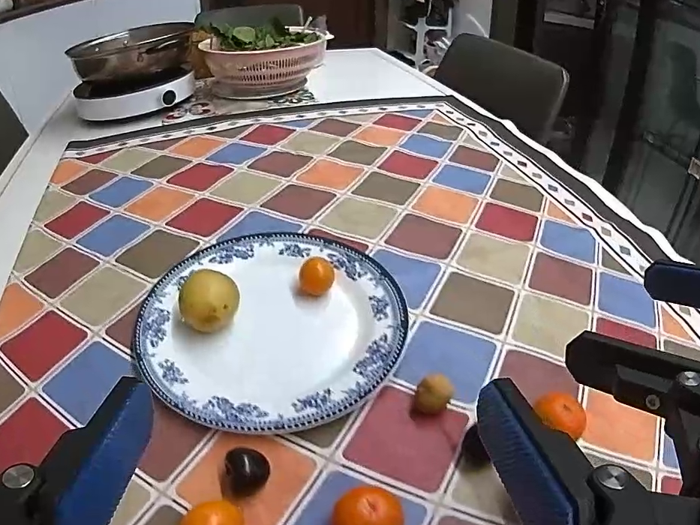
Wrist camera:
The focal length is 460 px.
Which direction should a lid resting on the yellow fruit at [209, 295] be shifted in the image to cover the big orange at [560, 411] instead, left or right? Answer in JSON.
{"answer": "right"}

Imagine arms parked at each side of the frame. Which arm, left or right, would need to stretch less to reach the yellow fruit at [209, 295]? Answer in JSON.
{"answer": "left"}

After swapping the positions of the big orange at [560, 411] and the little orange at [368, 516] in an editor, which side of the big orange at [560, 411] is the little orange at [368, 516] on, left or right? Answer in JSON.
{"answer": "right"}

